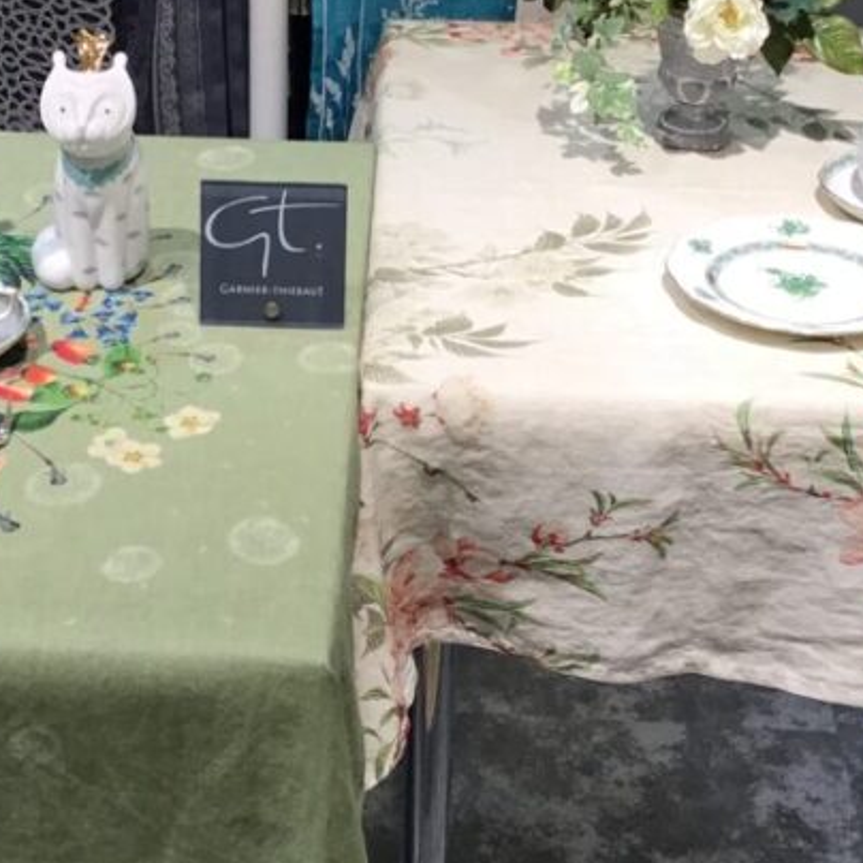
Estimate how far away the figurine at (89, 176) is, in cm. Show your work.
Opposite edges: (99, 33), (88, 290)
Physical size: about 17.4 cm
Apparent size = sqrt((99 - 88)^2 + (290 - 33)^2) = 257 px
Focal length: about 2090 px
Depth = focal length * physical size / apparent size = 2090 * 17.4 / 257 = 141.5 cm
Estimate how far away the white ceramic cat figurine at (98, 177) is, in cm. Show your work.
Opposite edges: (99, 33), (88, 289)
Physical size: about 17.5 cm
Apparent size = sqrt((99 - 88)^2 + (289 - 33)^2) = 256 px
Depth = focal length * physical size / apparent size = 2090 * 17.5 / 256 = 142.9 cm
